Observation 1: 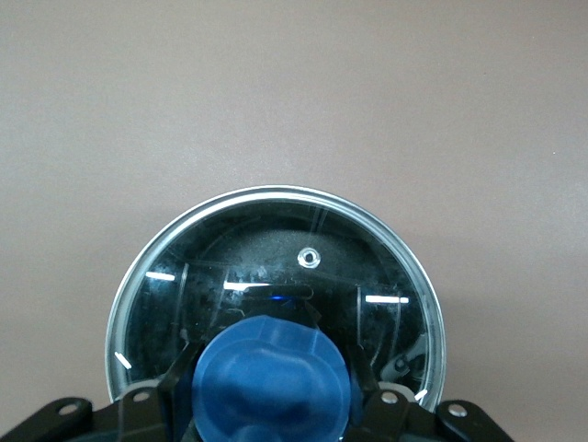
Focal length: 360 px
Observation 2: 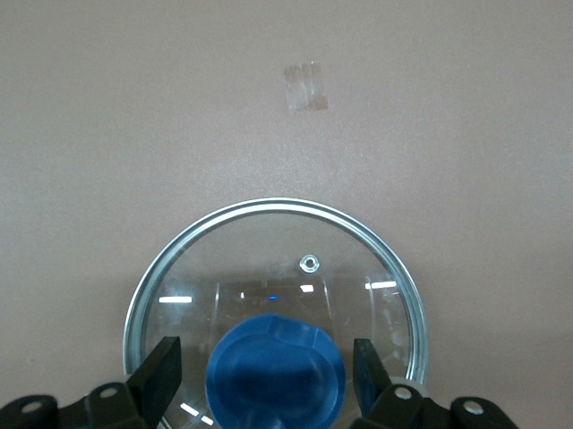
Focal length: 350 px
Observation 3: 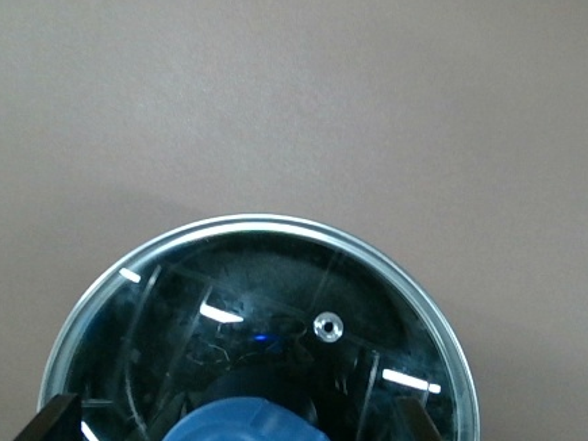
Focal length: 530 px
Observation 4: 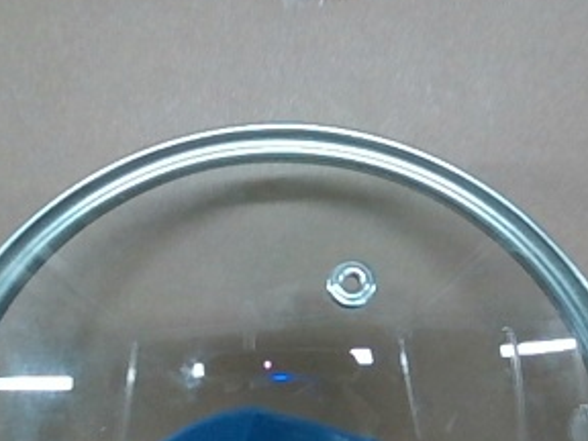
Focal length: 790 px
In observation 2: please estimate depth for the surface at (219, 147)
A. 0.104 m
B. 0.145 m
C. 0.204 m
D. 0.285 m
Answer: C
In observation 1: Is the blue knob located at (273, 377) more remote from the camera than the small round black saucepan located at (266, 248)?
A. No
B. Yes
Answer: A
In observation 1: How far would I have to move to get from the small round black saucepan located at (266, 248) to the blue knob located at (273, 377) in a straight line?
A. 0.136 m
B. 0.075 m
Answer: B
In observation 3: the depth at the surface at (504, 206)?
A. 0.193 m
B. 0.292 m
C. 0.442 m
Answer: B
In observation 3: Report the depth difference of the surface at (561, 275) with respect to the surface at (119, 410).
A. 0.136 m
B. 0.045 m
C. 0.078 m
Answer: C
